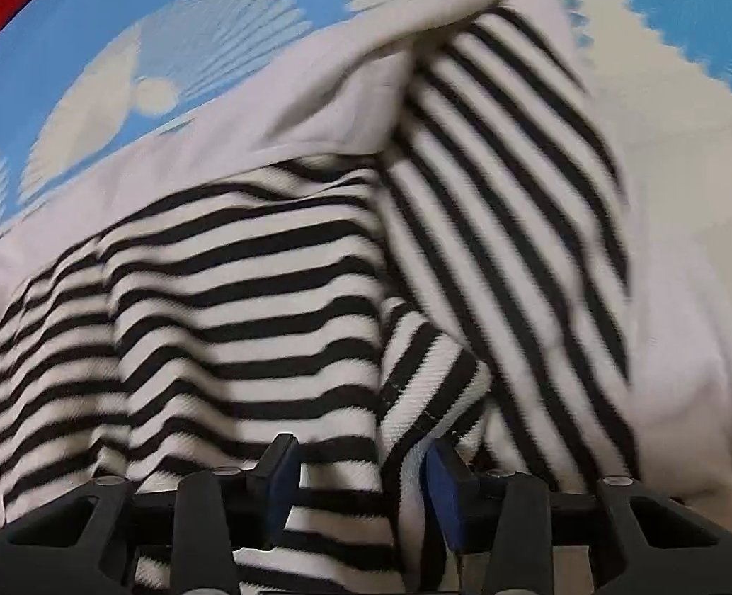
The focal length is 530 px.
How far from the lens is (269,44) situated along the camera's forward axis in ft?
0.980

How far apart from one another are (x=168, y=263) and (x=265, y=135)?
0.216 feet

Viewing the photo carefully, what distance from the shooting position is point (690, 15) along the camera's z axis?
0.204 meters

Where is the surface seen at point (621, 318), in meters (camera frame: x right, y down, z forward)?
(0.086, 0.006, 0.164)

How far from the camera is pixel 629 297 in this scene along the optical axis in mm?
167

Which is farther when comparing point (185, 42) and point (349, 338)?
point (185, 42)

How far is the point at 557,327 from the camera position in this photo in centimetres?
16.6

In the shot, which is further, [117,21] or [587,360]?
[117,21]

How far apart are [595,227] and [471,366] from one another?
0.066 metres

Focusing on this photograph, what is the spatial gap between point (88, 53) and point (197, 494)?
46.2 centimetres

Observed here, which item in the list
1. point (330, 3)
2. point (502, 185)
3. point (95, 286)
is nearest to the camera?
point (502, 185)

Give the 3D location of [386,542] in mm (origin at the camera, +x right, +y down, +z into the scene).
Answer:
(5, 65, 130)

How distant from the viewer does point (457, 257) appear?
7.26 inches

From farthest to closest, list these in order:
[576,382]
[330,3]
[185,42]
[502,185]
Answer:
[185,42], [330,3], [502,185], [576,382]

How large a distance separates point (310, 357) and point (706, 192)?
0.546 ft

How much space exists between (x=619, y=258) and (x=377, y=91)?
0.370 ft

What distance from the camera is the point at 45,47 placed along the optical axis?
17.68 inches

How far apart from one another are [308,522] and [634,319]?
0.125 m

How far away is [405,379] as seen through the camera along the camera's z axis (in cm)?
16.1

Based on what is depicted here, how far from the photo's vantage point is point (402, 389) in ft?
0.521

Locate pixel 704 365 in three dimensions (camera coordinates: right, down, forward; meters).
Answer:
(0.119, 0.023, 0.158)

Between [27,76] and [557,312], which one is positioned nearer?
[557,312]

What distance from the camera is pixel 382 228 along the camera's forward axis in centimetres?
19.4
